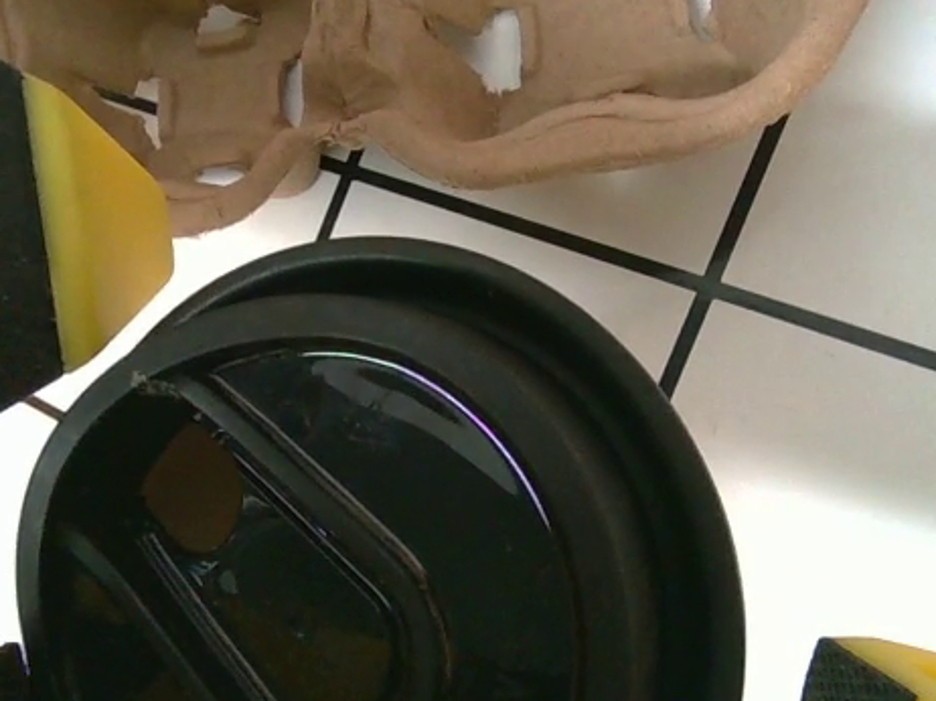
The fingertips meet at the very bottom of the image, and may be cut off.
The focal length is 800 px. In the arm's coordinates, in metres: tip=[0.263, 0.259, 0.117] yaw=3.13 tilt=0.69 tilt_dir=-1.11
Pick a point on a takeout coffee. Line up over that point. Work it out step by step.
Takeout coffee: at (379, 568)
Going straight down, the gripper lands at: (414, 686)
Error right in the picture ≈ 0.003 m
Error up in the picture ≈ 0.015 m
Picture right, in the arm's axes = (cos(yaw), sin(yaw)) = (cos(3.13), sin(3.13)) = (-1.000, 0.012)
Picture up, in the arm's axes = (-sin(yaw), cos(yaw)) = (-0.012, -1.000)
Move = error right × picture right + error up × picture up = 0.003 × (-1.000, 0.012) + 0.015 × (-0.012, -1.000) = (-0.003, -0.015) m
Goal = tip + move = (0.263, 0.259) + (-0.003, -0.015) = (0.260, 0.244) m
Distance to move = √((-0.003)² + (-0.015)²) = 0.015 m
Lined up to begin with (within 0.02 m)? 0.015 < 0.02, so yes
